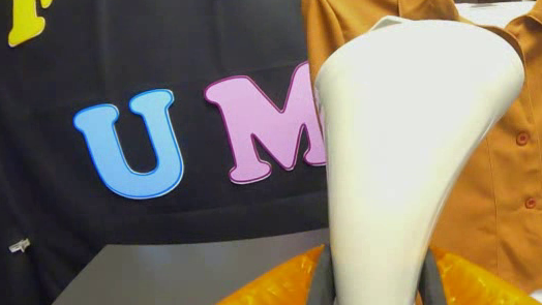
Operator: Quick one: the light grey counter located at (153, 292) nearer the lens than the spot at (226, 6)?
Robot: Yes
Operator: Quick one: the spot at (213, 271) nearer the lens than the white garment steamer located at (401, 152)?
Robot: No
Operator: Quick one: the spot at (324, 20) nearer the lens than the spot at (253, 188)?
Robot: Yes
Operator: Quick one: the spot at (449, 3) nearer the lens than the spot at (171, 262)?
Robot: Yes
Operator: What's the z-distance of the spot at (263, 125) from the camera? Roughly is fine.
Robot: 35 in
